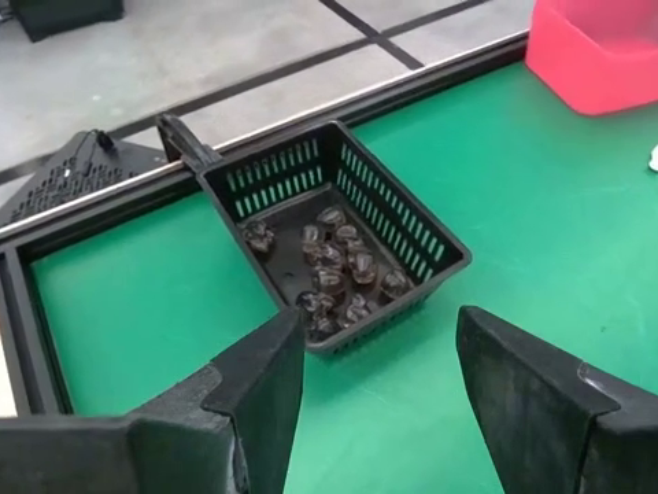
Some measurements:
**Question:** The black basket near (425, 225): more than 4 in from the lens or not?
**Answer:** yes

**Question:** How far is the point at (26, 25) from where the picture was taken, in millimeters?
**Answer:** 1844 mm

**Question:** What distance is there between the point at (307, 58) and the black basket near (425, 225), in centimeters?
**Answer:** 173.8 cm

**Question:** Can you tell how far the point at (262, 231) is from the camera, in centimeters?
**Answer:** 33.0 cm

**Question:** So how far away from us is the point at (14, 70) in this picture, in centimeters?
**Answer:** 177.7 cm

